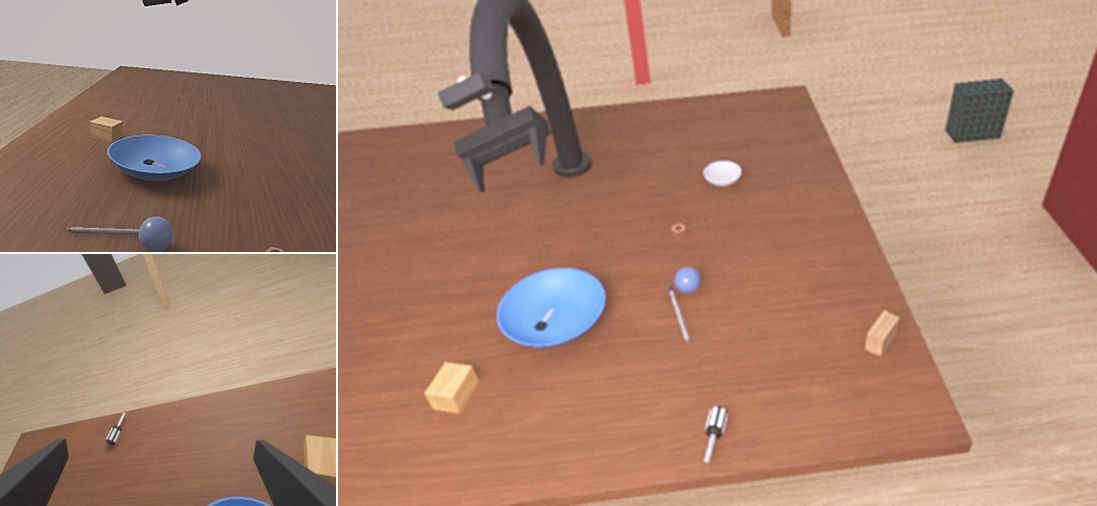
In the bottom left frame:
Input: How much distance separates the camera from the spot at pixel (331, 414)?
Output: It's 0.427 meters away.
Input: Depth-wise, which is further back, the block at pixel (326, 459) or the screwdriver at pixel (115, 432)?
Output: The screwdriver lies farther out.
Input: What's the distance from my viewpoint to the spot at pixel (9, 426)?
Output: About 1.857 meters.
Input: How far off is the spot at pixel (165, 406) from whoever took this picture?
Output: It's about 0.570 meters away.
